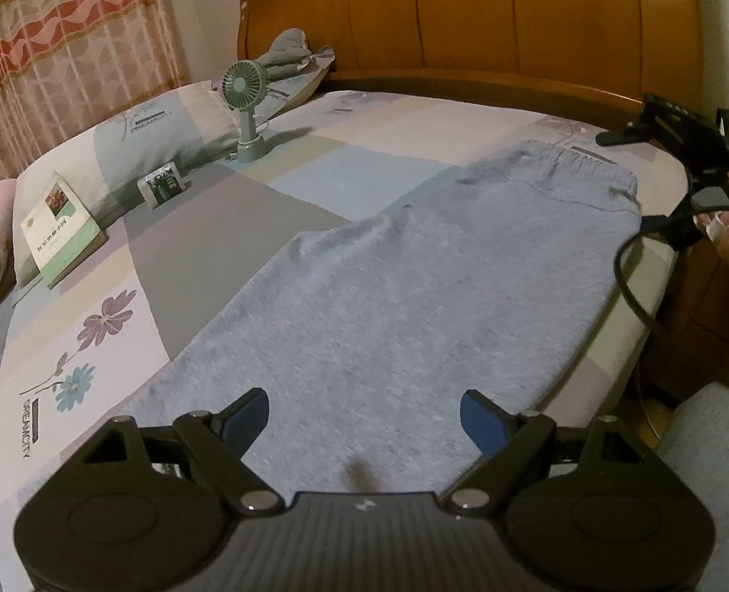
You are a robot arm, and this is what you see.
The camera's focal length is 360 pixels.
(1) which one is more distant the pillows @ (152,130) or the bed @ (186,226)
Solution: pillows
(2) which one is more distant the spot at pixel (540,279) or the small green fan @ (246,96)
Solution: small green fan @ (246,96)
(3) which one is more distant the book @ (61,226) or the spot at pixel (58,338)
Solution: book @ (61,226)
